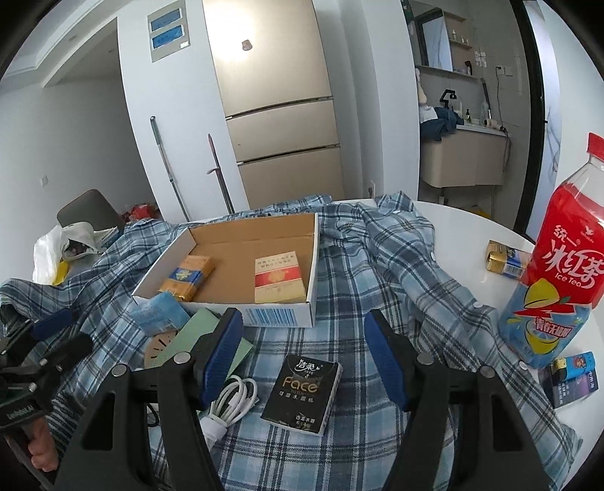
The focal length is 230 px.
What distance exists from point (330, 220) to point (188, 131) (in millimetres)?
1537

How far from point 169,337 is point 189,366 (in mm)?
197

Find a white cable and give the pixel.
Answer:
(234, 402)

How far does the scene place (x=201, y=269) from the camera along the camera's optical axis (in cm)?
31.2

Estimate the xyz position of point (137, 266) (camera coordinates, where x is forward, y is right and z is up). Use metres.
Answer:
(0.360, -0.309, -0.027)

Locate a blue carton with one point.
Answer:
(570,377)

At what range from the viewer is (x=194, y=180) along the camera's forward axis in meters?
1.594

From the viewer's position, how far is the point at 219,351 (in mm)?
80

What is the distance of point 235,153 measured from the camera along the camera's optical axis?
105.1 cm

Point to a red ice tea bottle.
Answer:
[555, 264]

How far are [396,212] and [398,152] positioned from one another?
1021mm

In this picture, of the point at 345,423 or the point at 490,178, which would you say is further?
the point at 490,178

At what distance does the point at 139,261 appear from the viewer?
364mm

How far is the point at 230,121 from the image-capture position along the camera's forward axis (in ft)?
3.131

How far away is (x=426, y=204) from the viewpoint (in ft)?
1.365

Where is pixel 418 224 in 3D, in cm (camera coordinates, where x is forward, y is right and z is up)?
(29.9, 16.6, 3.9)

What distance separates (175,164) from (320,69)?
1264 millimetres

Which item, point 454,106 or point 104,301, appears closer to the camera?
point 104,301

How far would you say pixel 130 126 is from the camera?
2373 mm

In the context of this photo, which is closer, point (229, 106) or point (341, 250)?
point (341, 250)

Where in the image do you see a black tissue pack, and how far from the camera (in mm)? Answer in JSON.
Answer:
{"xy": [302, 395], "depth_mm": 153}
